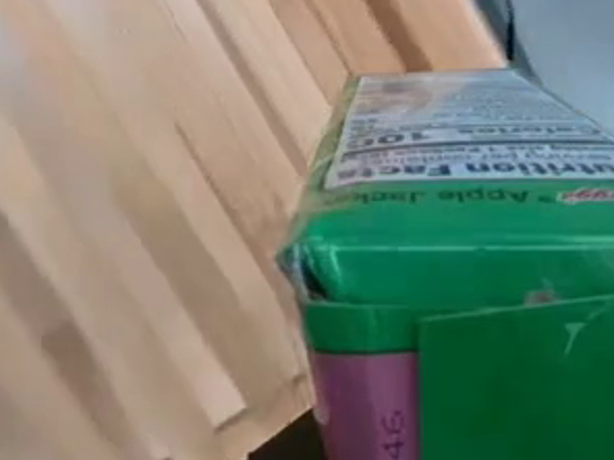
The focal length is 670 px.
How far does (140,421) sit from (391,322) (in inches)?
6.34

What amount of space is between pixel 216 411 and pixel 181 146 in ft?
0.259

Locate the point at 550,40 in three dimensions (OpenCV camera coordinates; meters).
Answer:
(0.483, -0.378, 1.301)

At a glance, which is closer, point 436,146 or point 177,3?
point 436,146

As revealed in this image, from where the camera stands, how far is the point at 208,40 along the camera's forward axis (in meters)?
0.210

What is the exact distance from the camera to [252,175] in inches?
8.20

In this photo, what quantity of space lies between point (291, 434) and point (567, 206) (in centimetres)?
4.2

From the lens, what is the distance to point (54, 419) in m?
0.200

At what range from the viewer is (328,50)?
213 mm

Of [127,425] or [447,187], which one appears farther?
[127,425]

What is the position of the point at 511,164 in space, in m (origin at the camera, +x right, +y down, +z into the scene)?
(0.023, -0.007, 0.075)

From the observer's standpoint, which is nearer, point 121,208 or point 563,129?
point 563,129

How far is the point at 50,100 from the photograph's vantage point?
0.674ft

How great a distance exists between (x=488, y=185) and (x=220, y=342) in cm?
14.8

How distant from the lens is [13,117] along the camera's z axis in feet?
0.671

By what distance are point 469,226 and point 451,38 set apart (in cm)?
17.3

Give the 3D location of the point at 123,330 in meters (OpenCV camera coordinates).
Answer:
(-0.052, 0.029, 0.203)

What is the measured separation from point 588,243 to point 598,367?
11 mm

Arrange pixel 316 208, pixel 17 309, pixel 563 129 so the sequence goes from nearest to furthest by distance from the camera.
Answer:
1. pixel 316 208
2. pixel 563 129
3. pixel 17 309

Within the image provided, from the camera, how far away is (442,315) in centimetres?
5.7

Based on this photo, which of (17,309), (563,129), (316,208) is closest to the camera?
(316,208)

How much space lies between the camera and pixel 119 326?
0.664ft

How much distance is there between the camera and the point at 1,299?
0.659 ft
